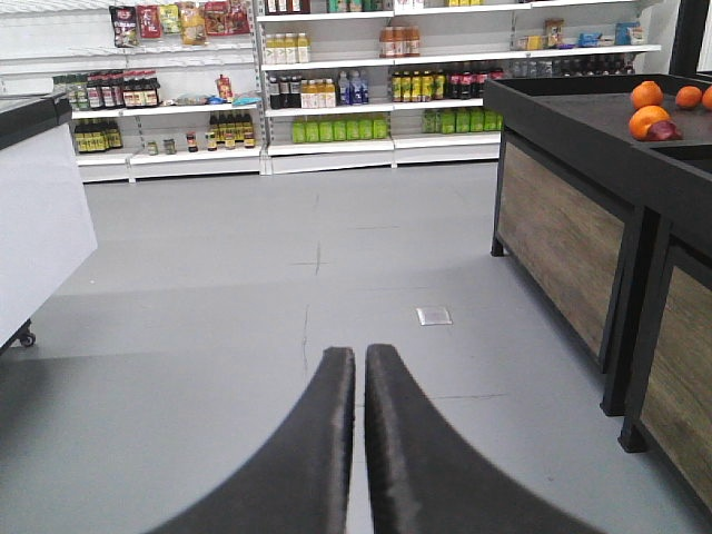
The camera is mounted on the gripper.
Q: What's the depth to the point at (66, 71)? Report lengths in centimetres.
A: The camera is 396.9 cm from the point at (66, 71).
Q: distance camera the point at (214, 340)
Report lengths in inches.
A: Looks like 76.0 in.
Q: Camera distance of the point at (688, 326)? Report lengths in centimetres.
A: I'd estimate 108.5 cm.
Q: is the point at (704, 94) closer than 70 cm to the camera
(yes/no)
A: no
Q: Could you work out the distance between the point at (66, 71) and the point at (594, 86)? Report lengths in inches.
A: Straight line: 138.9 in.
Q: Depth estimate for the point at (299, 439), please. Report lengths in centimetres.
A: 8.0 cm, roughly.
